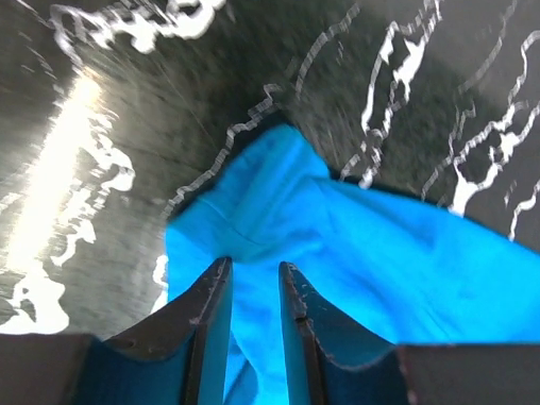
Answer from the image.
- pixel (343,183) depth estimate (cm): 18.9
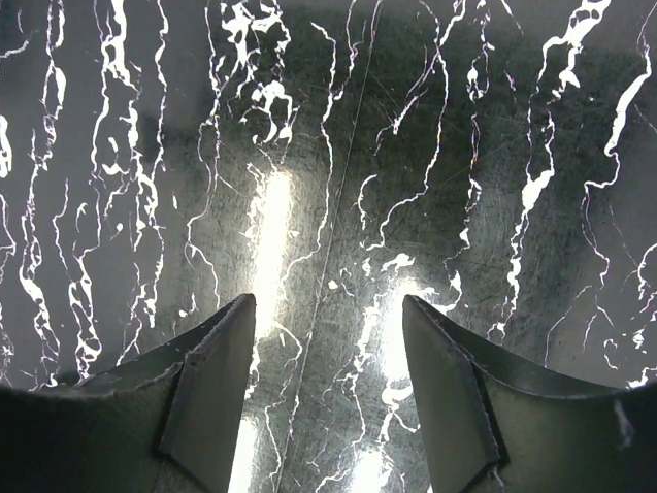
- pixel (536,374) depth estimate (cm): 7.6
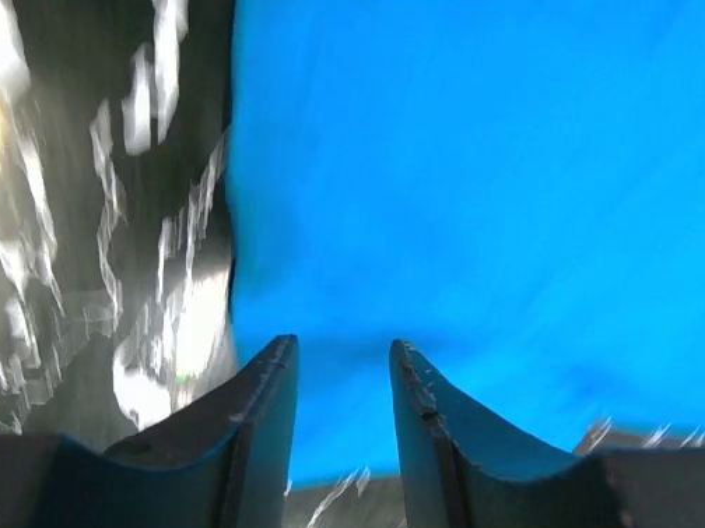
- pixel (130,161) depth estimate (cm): 19.7
